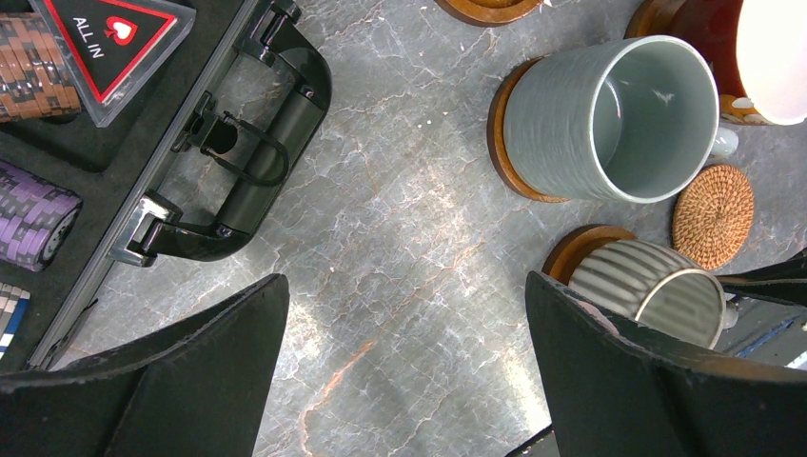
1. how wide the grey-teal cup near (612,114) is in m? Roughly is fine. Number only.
0.09
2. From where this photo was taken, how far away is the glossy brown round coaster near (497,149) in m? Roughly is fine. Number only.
0.29
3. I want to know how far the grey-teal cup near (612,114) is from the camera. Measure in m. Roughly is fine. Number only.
0.31
